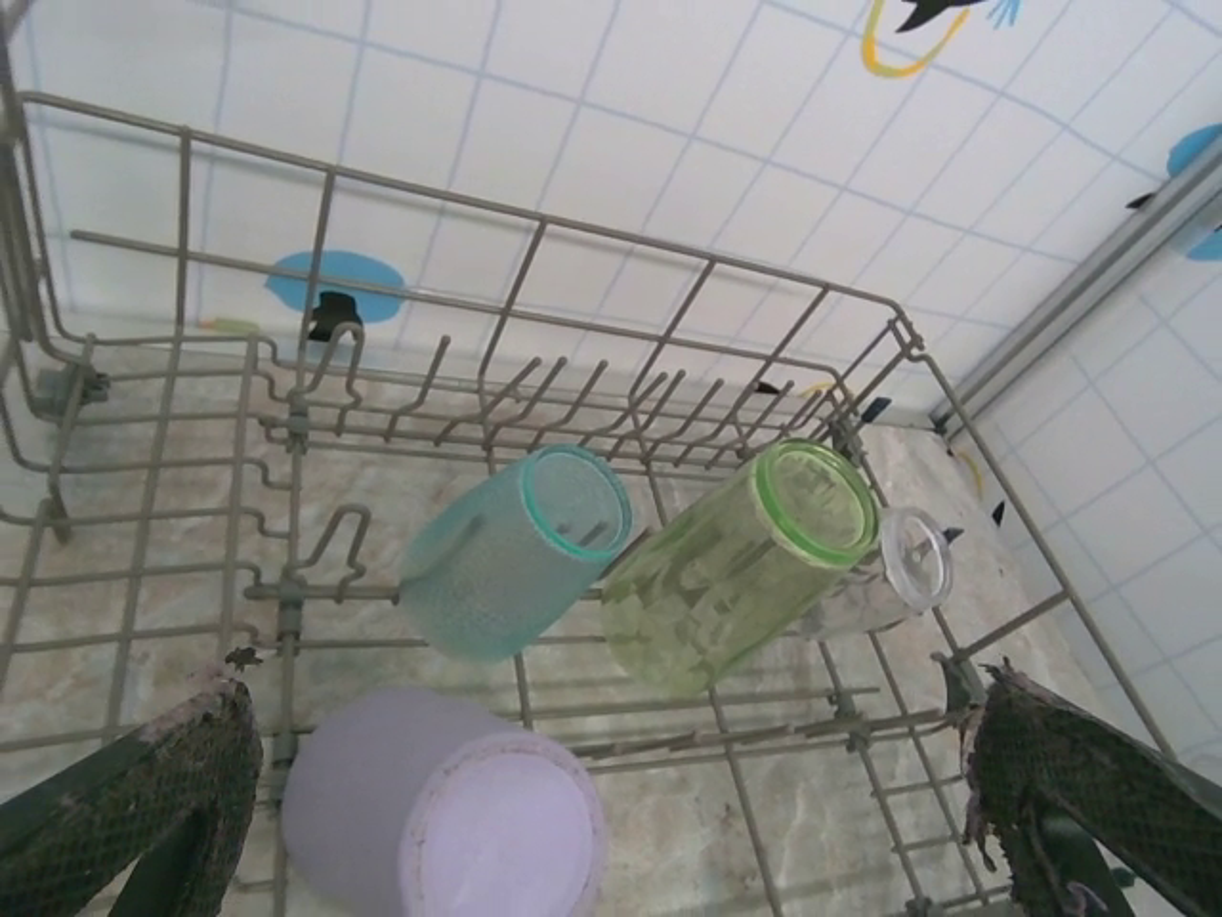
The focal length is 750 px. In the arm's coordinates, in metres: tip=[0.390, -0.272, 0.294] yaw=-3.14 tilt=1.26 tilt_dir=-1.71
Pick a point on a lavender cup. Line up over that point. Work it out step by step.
Lavender cup: at (440, 822)
Spot straight below the gripper: below the picture
Gap right in the picture ≈ 0.004 m
Gap up in the picture ≈ 0.023 m
Picture right, in the arm's axes = (cos(yaw), sin(yaw)) = (cos(-3.14), sin(-3.14)) = (-1.000, -0.002)
Picture up, in the arm's axes = (-sin(yaw), cos(yaw)) = (0.002, -1.000)
Move = gap right × picture right + gap up × picture up = 0.004 × (-1.000, -0.002) + 0.023 × (0.002, -1.000) = (-0.004, -0.023) m
Goal = tip + move = (0.390, -0.272) + (-0.004, -0.023) = (0.386, -0.295) m
Distance to move = √((-0.004)² + (-0.023)²) = 0.023 m
Lined up to begin with (within 0.02 m)? 0.023 ≥ 0.02, so no
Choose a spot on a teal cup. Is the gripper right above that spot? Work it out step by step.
Teal cup: at (506, 554)
Spot straight below the gripper: below the picture
Gap right in the picture ≈ 0.023 m
Gap up in the picture ≈ 0.139 m
Picture right, in the arm's axes = (cos(yaw), sin(yaw)) = (cos(-3.14), sin(-3.14)) = (-1.000, -0.002)
Picture up, in the arm's axes = (-sin(yaw), cos(yaw)) = (0.002, -1.000)
Move = gap right × picture right + gap up × picture up = 0.023 × (-1.000, -0.002) + 0.139 × (0.002, -1.000) = (-0.023, -0.139) m
Goal = tip + move = (0.390, -0.272) + (-0.023, -0.139) = (0.367, -0.411) m
Distance to move = √((-0.023)² + (-0.139)²) = 0.141 m
Lined up (within 0.02 m)? 0.141 ≥ 0.02, so no
